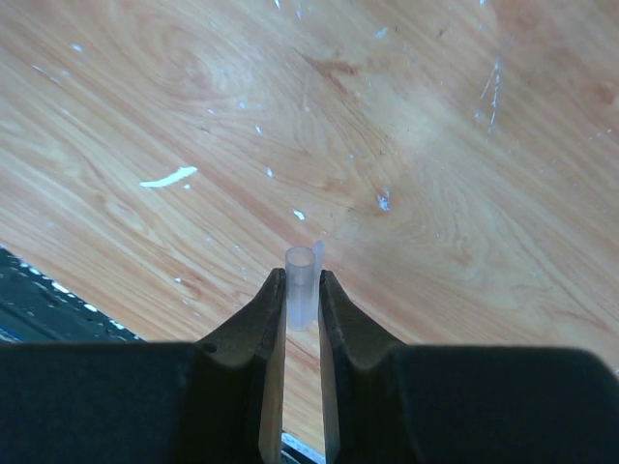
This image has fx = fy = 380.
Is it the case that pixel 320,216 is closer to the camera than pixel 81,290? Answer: Yep.
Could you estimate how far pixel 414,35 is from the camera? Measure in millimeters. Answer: 155 mm.
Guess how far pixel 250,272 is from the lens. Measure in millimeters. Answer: 212 mm.
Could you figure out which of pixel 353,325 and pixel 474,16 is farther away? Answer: Pixel 474,16.
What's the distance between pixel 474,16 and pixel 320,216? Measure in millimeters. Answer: 108 mm.
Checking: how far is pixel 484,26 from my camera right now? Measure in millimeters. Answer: 150 mm.
